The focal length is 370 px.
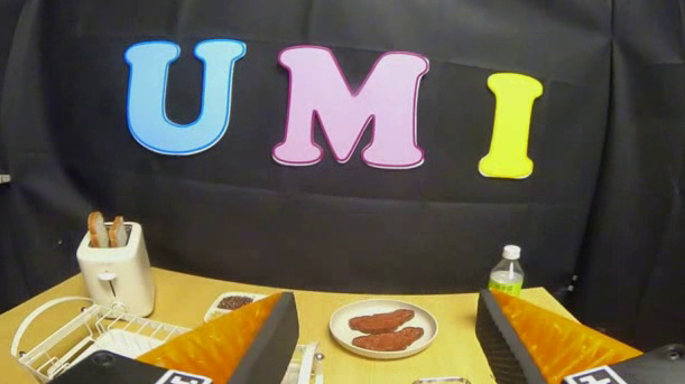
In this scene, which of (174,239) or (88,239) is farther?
(174,239)

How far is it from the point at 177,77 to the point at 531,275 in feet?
3.588

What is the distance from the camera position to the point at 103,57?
74.2cm

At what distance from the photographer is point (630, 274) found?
0.749 meters

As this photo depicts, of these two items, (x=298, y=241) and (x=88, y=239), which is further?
(x=298, y=241)

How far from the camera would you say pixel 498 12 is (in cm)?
75.8

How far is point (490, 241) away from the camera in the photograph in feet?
2.851

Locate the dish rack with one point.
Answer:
(76, 335)

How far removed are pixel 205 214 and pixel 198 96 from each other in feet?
1.019

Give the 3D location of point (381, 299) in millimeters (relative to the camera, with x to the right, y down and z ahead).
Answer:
(74, 256, 724)

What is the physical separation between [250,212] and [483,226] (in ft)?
1.838

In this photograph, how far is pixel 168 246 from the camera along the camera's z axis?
0.855 metres

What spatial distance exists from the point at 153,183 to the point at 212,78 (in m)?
0.322

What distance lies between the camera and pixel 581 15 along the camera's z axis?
0.763 metres

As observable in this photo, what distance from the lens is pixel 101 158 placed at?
2.637 feet

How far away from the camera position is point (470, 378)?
1.614 ft

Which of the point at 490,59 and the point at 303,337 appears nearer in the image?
the point at 303,337

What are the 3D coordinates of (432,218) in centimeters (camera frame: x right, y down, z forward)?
(20.8, 7.5, 84.3)
